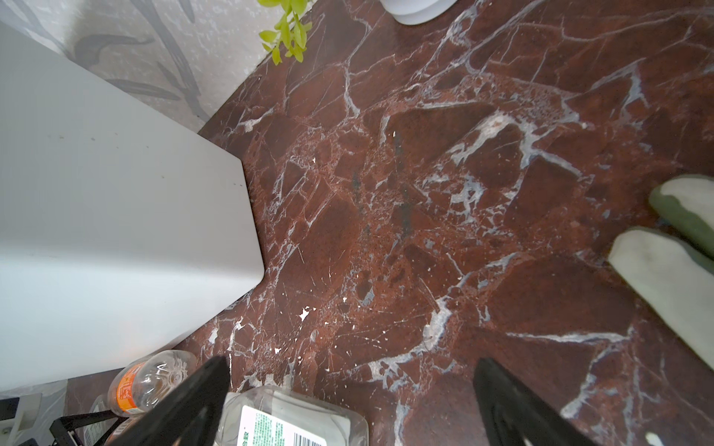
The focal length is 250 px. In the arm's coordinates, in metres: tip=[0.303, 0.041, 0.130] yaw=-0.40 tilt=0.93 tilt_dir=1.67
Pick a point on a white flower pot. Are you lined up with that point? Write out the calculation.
White flower pot: pixel (420, 14)
Going straight down, the gripper lands at: (432, 338)
Error right in the image ≈ 0.024 m (measured in the arm's xy plane; from this camera angle, the point appears left of the landing spot)
Error up in the image ≈ 0.284 m
Image right, in the arm's axes = (cos(yaw), sin(yaw)) = (cos(-0.40), sin(-0.40)) = (0.921, -0.389)
Image up, in the arm's axes = (-sin(yaw), cos(yaw)) = (0.389, 0.921)
Move = error right × image right + error up × image up = 0.024 × (0.921, -0.389) + 0.284 × (0.389, 0.921) = (0.133, 0.252) m
New position = tip + move = (0.303, 0.041) + (0.133, 0.252) = (0.436, 0.293) m
Distance to move = √(0.133² + 0.252²) = 0.285 m
Lined up (within 0.02 m)? 0.285 ≥ 0.02, so no
